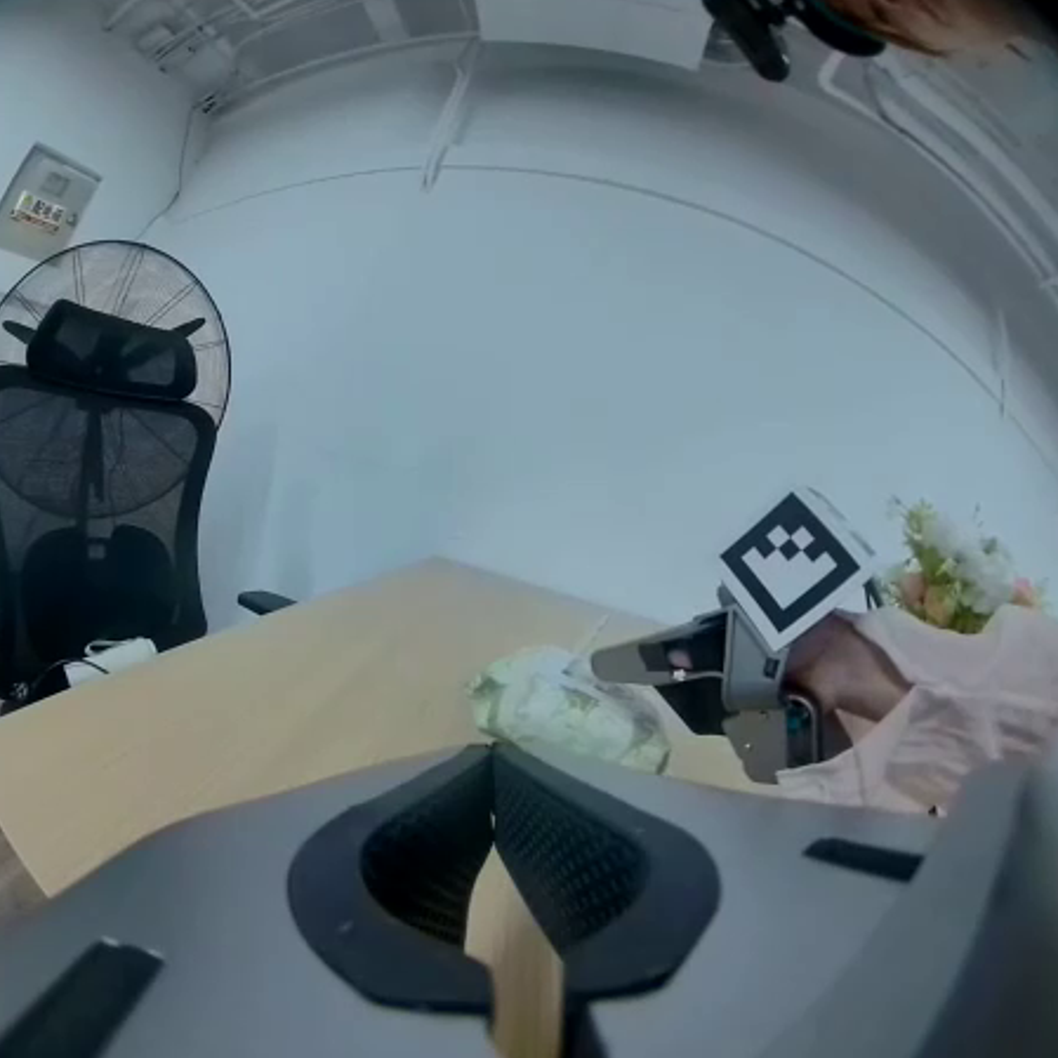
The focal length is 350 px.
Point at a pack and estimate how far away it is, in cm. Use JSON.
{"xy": [566, 705], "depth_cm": 26.5}
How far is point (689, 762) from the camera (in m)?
0.317
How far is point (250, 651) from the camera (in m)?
0.292
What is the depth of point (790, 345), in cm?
79.1
